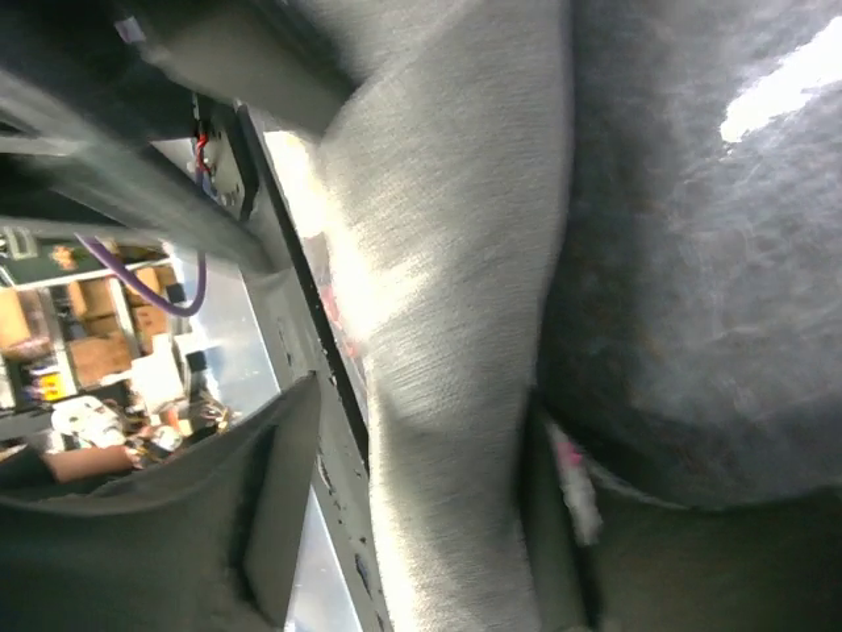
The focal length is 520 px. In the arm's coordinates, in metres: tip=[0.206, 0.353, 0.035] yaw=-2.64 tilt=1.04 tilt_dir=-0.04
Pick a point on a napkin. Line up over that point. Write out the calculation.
Napkin: at (447, 263)
Going straight down, the gripper lands at: (483, 363)
Offset right in the picture ≈ 0.034 m (measured in the arm's xy plane; from this camera angle, the point appears left of the landing spot)
Offset up in the picture ≈ 0.049 m
Picture right, in the arm's axes = (cos(yaw), sin(yaw)) = (cos(-2.64), sin(-2.64)) = (-0.877, -0.481)
Picture up, in the arm's axes = (-sin(yaw), cos(yaw)) = (0.481, -0.877)
Move = offset right × picture right + offset up × picture up = 0.034 × (-0.877, -0.481) + 0.049 × (0.481, -0.877) = (-0.006, -0.059) m
Target = tip + move = (0.206, 0.353) + (-0.006, -0.059) = (0.200, 0.294) m
Distance to move = √((-0.006)² + (-0.059)²) = 0.059 m
Lined up already (within 0.02 m)? 0.059 ≥ 0.02, so no
